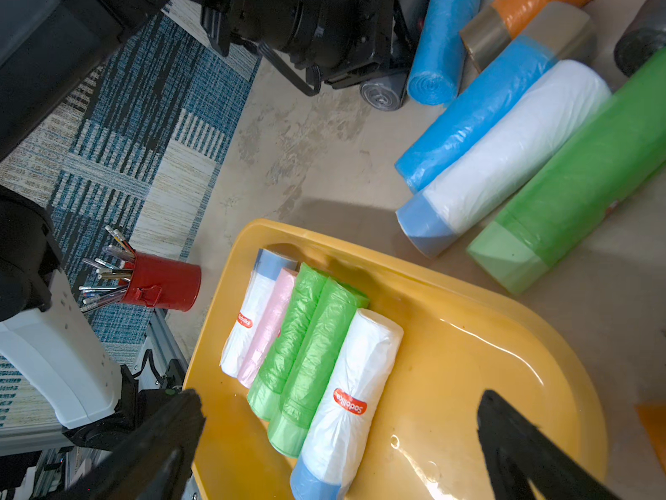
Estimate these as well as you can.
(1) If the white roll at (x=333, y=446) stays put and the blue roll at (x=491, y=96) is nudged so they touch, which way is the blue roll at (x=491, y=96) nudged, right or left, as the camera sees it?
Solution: left
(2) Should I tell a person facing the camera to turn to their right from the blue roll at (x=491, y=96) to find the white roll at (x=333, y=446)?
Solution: yes
